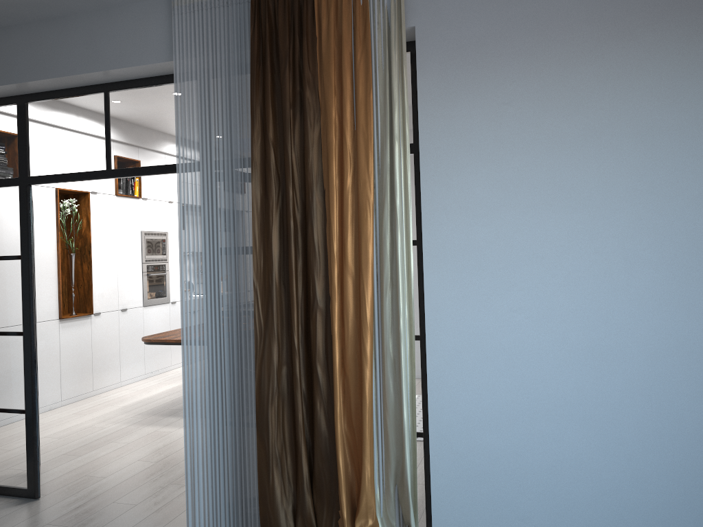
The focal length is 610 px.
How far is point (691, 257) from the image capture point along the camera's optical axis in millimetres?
2699

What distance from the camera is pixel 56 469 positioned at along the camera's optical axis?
462 centimetres

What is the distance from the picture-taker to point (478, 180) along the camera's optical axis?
298 centimetres

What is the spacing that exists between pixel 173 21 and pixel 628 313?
2.85 m

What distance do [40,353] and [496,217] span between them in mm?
5398

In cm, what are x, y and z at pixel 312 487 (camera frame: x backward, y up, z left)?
(-309, -122, 20)

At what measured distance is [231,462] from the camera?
332cm

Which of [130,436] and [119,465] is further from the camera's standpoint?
[130,436]

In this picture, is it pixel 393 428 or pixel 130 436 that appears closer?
pixel 393 428

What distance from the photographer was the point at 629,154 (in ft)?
9.10

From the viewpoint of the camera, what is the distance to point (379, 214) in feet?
10.1

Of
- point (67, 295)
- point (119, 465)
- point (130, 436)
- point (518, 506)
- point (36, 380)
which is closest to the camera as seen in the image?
point (518, 506)

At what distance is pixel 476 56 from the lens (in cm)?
298

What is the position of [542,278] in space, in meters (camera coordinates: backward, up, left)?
(-2.89, -0.15, -0.90)

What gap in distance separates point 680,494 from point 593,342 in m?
0.75

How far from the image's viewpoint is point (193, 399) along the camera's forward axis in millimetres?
3382

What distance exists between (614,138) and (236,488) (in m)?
2.63

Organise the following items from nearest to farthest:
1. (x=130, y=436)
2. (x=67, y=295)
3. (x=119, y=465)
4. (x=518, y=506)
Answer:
(x=518, y=506) < (x=119, y=465) < (x=130, y=436) < (x=67, y=295)

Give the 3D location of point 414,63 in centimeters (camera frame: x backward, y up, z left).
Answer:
(-328, 99, -34)

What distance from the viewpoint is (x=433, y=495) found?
3.04m

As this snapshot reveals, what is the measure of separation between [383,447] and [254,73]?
2031mm

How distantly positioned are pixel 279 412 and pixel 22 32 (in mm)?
2854

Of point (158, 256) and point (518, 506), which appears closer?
point (518, 506)
